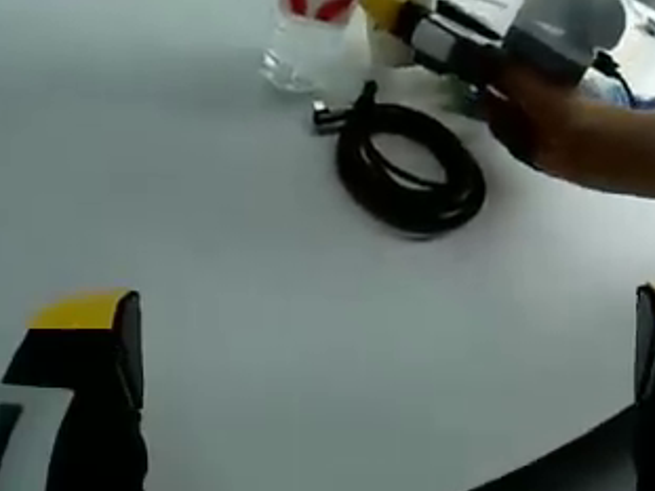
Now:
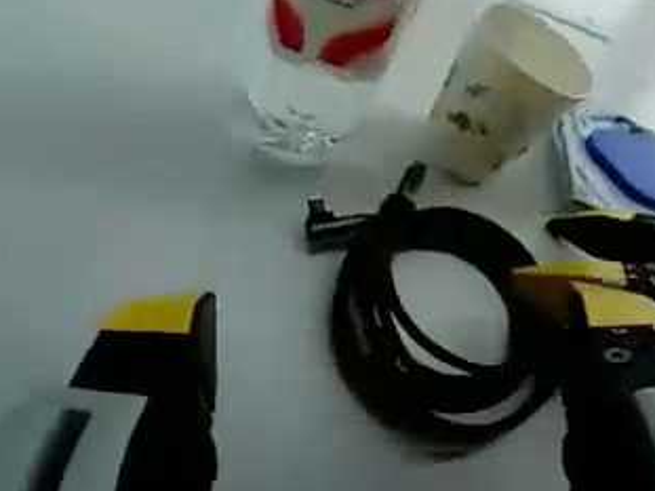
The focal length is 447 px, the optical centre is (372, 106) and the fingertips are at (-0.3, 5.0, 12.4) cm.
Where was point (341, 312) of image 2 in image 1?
[344, 163]
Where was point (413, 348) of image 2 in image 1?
[394, 176]
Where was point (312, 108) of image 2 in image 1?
[309, 51]
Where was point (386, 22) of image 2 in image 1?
out of view
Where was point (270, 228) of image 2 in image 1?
[287, 126]
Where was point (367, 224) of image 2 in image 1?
[349, 115]
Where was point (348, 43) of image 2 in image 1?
[332, 6]
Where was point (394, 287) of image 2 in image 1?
[374, 147]
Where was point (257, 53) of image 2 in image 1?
[272, 22]
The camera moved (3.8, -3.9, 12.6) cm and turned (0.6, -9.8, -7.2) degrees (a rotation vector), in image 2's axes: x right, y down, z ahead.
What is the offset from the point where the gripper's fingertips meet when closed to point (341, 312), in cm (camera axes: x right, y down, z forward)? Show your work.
Match in image 1: (344, 163)
Lens distortion: too large to triangulate
Depth: about 15.2 cm
Right of the camera: about -1.1 cm
Down from the camera: about 7.6 cm
From the fingertips = (right, down, depth) - fingertips = (-1.1, 7.6, 15.2) - (-0.3, 5.0, 12.4) = (-0.8, 2.6, 2.8) cm
Between the fingers? no
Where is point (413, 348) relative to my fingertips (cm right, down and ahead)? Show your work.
Match in image 1: (394, 176)
Lens distortion: too large to triangulate
Depth: about 15.7 cm
Right of the camera: about 1.6 cm
Down from the camera: about 9.5 cm
From the fingertips = (right, down, depth) - fingertips = (1.6, 9.5, 15.7) - (-0.3, 5.0, 12.4) = (1.9, 4.5, 3.3) cm
Between the fingers? no
